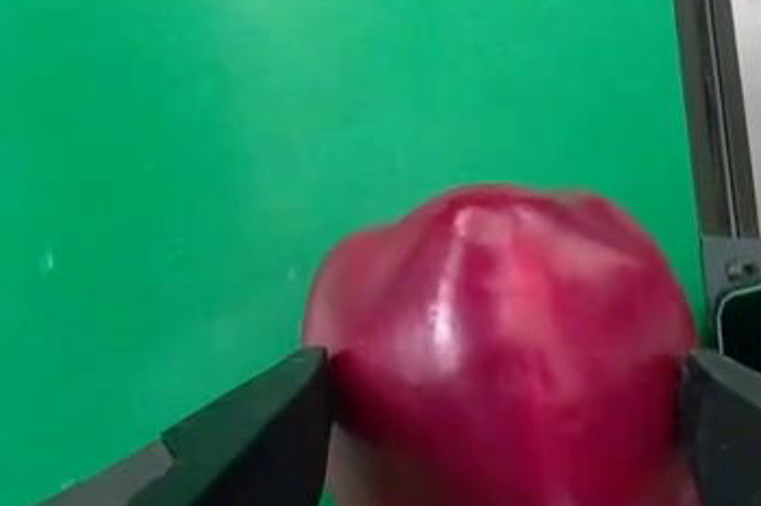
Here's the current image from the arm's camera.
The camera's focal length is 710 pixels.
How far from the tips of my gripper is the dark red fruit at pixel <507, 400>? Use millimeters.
Distance is 18 millimeters.
